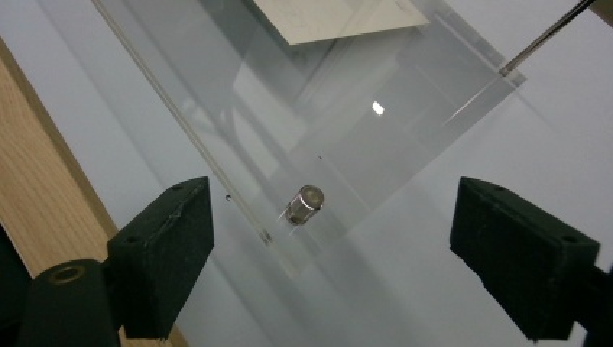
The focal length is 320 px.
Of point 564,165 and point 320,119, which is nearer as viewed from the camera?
point 320,119

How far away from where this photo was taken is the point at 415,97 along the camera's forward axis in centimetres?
18.9

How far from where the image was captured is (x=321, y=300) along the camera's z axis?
0.410 ft

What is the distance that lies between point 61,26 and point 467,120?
0.220 metres

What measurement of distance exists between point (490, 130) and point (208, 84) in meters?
0.169

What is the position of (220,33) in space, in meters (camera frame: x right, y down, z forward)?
(-0.046, -0.075, 0.170)

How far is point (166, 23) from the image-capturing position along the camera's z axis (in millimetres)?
161

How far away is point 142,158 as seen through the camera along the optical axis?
13.2 centimetres

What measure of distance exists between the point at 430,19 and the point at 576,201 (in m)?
0.158

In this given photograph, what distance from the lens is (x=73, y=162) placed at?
0.132 metres

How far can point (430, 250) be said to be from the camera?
14.3 cm

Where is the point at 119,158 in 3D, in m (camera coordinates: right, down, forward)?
(-0.077, -0.006, 0.129)

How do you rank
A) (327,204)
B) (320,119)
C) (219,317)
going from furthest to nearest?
(320,119)
(327,204)
(219,317)

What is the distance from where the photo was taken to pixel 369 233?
139mm

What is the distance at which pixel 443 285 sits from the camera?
13.7 cm

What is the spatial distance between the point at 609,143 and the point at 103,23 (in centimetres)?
33.4

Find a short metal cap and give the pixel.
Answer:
[305,203]

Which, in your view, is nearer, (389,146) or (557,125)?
(389,146)
